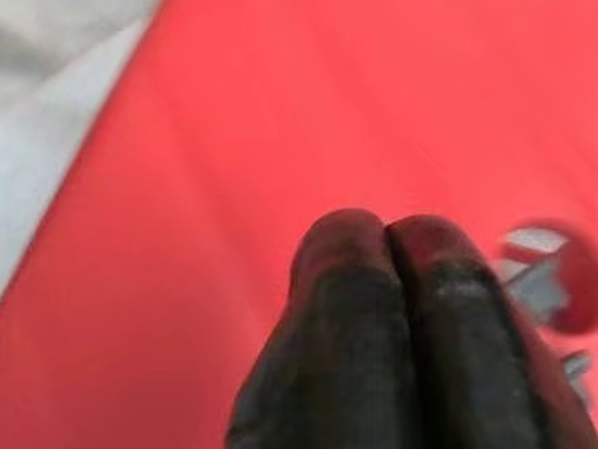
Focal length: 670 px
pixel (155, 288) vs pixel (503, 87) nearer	pixel (155, 288)
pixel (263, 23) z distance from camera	18.6cm
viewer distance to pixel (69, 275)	15.7cm
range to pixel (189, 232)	16.1cm
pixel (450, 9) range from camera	19.0cm
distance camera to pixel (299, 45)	18.4cm
